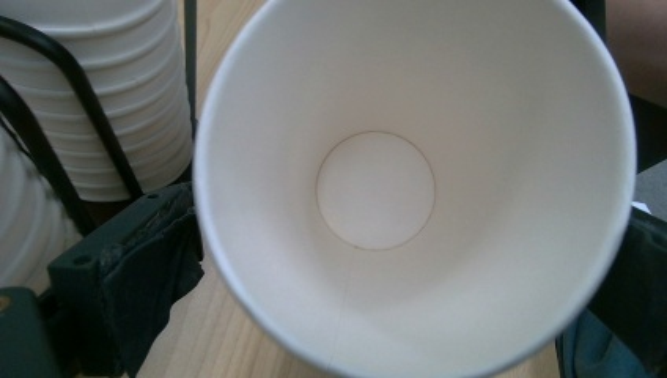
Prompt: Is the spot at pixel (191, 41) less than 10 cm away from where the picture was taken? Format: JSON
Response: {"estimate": false}

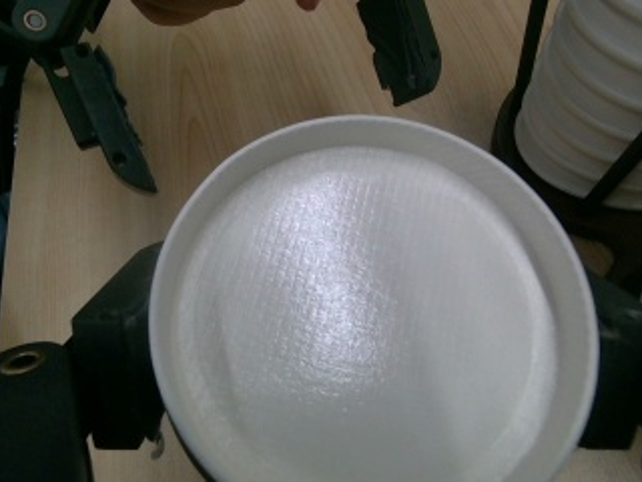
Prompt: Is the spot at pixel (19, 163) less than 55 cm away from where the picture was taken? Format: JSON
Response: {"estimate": true}

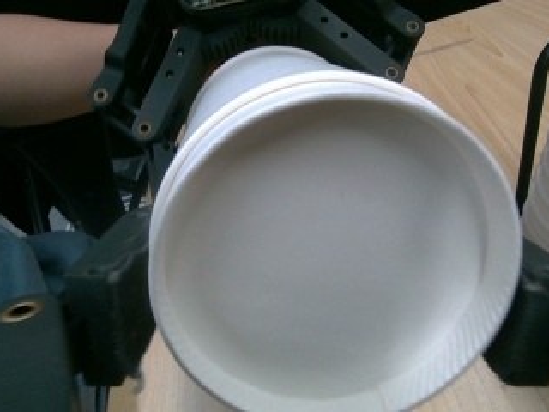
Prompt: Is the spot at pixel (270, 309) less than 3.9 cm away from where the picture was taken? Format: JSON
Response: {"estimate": false}

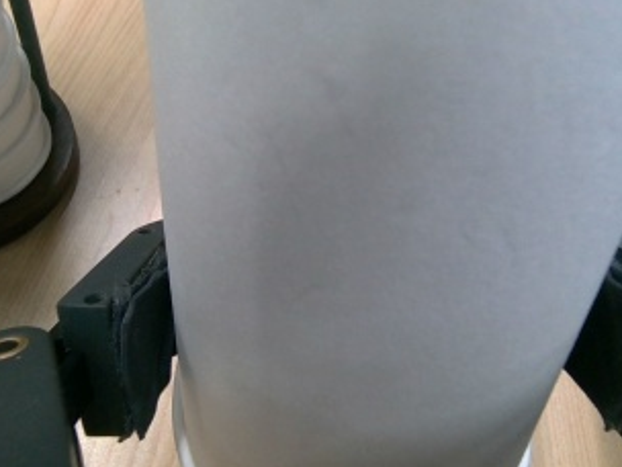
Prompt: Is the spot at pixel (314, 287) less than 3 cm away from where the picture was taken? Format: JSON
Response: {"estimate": false}

